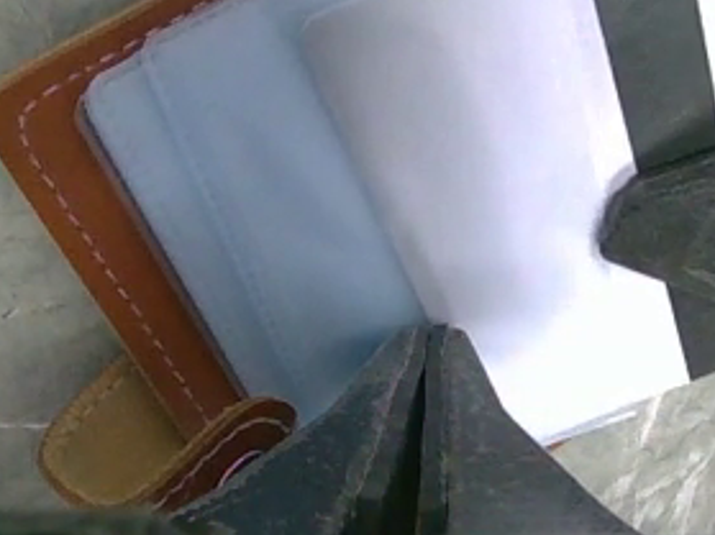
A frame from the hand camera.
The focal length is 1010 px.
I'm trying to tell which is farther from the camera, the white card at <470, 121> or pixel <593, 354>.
pixel <593, 354>

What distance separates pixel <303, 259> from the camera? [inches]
5.2 inches

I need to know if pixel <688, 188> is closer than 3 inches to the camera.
nope

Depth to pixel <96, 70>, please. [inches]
4.6 inches

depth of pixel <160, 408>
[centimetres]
13.7 centimetres

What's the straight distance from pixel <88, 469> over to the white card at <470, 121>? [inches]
2.7 inches

